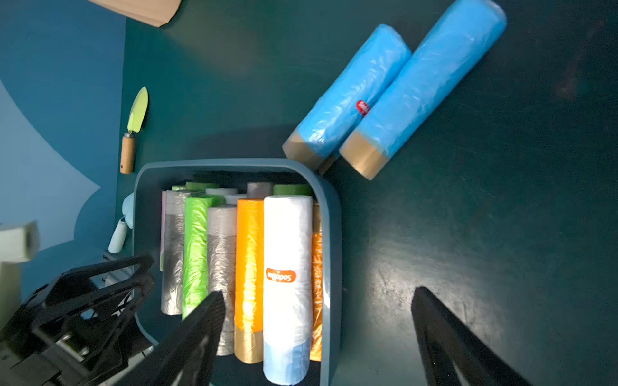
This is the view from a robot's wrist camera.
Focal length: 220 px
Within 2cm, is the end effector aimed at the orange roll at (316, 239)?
No
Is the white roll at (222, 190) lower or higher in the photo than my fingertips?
Higher
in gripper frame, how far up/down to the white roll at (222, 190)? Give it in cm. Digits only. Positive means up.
-5.4
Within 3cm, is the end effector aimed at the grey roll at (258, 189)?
No
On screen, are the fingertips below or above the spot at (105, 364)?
Above
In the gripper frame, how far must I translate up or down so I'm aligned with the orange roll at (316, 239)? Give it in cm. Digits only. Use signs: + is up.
-4.4
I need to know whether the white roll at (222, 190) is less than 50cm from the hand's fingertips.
Yes
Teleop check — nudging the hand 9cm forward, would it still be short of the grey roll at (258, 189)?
Yes
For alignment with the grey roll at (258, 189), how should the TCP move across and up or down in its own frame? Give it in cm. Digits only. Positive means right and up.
-6.6, -3.4
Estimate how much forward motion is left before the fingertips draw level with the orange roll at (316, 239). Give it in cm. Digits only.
9.7
